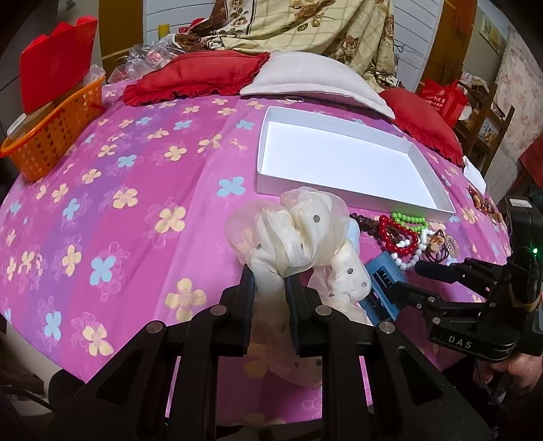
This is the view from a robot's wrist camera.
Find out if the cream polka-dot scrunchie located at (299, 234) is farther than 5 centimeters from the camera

Yes.

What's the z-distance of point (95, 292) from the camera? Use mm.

155 millimeters.

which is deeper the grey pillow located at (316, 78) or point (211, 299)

The grey pillow located at (316, 78).

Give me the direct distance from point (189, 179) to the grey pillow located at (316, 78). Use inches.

16 inches.

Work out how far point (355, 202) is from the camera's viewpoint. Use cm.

26 centimeters.

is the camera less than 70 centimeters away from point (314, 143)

Yes.

